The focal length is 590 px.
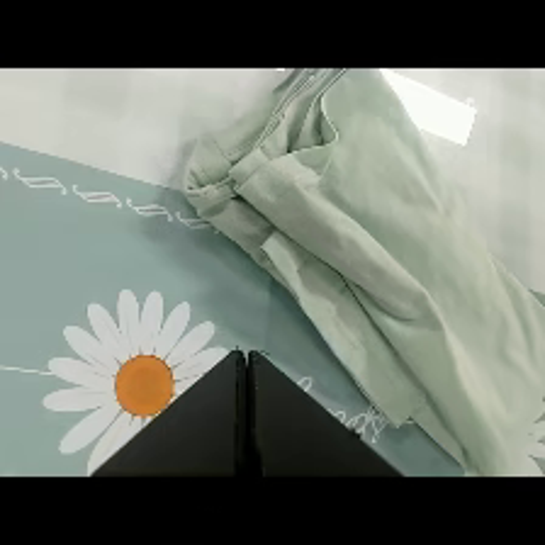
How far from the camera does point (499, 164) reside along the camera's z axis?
0.547 meters

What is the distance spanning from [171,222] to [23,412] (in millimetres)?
148

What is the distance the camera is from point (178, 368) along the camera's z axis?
371mm

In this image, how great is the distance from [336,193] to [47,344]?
0.219m

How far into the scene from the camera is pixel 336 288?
428mm

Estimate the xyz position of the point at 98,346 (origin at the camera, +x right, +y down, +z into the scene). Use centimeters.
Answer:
(-9.3, 3.9, 35.0)

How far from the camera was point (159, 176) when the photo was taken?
38.9 cm

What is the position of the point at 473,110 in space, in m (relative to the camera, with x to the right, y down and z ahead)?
(0.204, -0.159, 0.543)

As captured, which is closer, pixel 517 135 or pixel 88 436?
pixel 88 436

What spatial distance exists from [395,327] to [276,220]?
0.115 m

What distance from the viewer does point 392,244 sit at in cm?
42.7

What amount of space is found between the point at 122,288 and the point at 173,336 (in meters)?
0.045

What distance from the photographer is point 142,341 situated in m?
0.363

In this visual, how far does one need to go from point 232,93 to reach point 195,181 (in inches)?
3.01

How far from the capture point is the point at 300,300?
40.8 centimetres

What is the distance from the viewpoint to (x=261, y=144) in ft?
1.395

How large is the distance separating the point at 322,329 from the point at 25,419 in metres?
0.200

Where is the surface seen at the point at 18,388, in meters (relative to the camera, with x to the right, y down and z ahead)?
(-0.132, 0.059, 0.326)

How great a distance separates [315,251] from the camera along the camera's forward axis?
405 millimetres

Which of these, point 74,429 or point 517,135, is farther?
point 517,135
